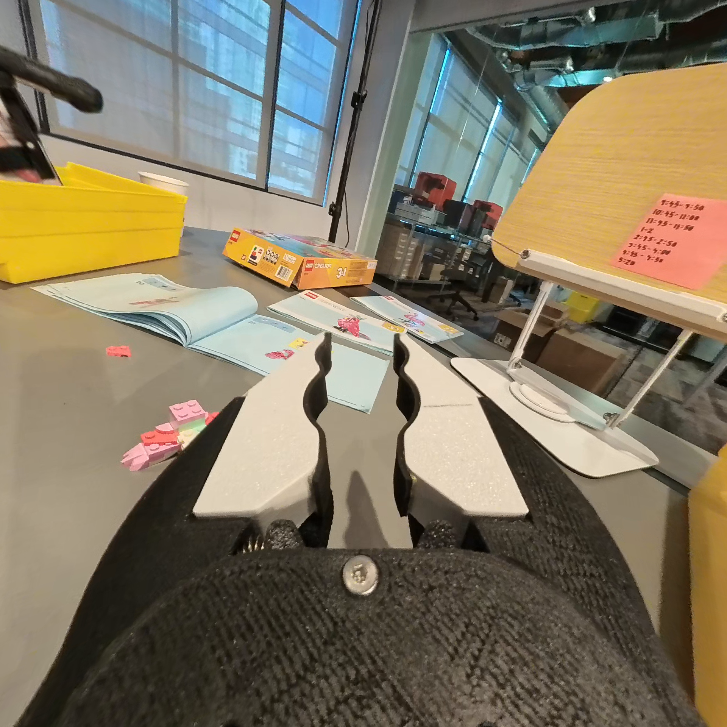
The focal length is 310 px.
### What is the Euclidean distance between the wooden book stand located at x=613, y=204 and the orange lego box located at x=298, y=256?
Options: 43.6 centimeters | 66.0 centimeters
43.6 centimeters

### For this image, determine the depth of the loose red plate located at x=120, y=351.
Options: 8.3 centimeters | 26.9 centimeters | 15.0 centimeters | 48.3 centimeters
26.9 centimeters

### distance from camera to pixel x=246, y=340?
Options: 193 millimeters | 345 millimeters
345 millimeters

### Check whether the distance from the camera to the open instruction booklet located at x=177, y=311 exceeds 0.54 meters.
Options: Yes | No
No

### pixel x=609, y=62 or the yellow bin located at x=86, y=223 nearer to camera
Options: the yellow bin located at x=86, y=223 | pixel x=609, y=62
the yellow bin located at x=86, y=223

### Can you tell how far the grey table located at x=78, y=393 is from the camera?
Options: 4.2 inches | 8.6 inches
8.6 inches

